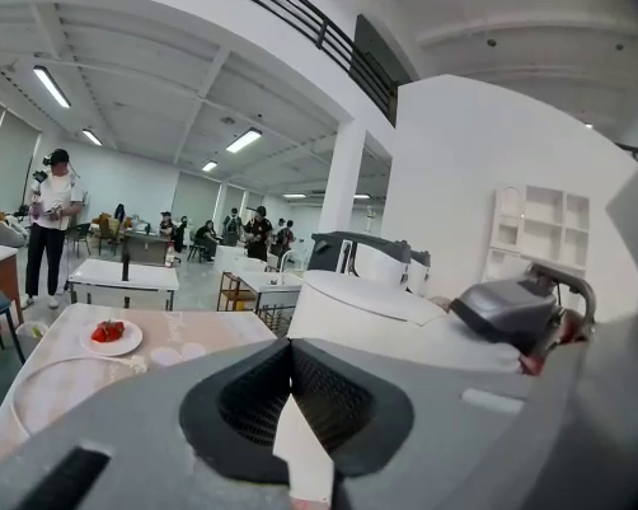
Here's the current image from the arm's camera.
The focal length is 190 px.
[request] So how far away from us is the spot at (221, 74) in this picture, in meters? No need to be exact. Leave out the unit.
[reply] 1.5
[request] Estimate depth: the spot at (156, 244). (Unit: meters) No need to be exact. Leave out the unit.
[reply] 2.7
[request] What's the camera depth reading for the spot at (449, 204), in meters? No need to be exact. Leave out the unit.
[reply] 2.1
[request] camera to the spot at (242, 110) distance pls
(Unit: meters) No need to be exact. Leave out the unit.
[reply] 2.2
